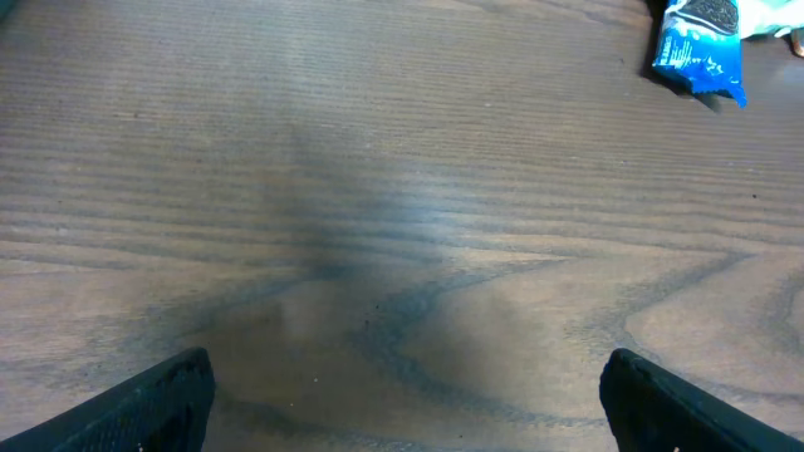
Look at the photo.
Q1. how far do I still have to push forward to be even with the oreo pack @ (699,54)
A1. around 21 centimeters

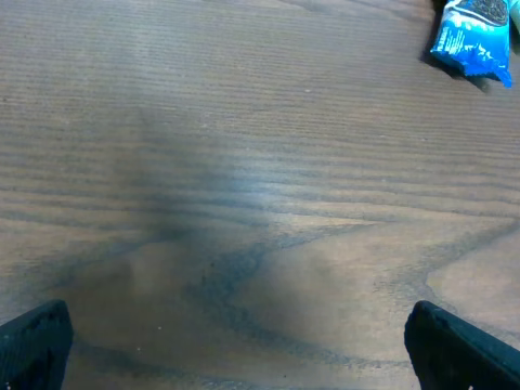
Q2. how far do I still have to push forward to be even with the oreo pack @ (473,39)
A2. around 22 centimeters

